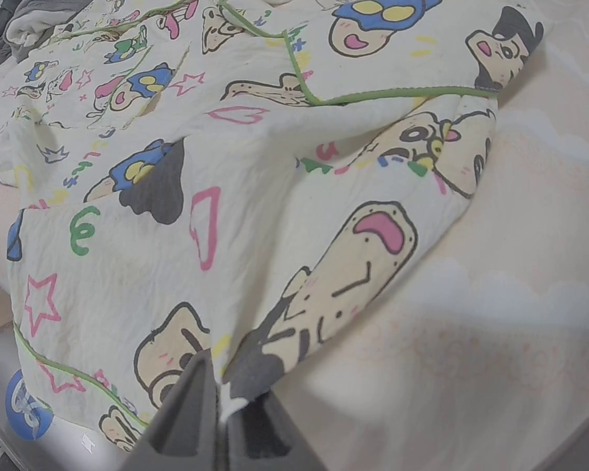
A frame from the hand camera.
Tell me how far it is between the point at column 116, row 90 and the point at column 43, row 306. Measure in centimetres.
My estimate is 14.1 cm.

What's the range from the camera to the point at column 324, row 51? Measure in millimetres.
Around 108 mm.

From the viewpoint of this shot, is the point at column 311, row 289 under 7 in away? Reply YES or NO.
YES

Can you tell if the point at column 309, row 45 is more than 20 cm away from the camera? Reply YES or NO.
NO

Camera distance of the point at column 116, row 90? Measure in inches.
Close to 5.3 in.

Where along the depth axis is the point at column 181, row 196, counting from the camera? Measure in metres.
Roughly 0.082 m from the viewpoint.

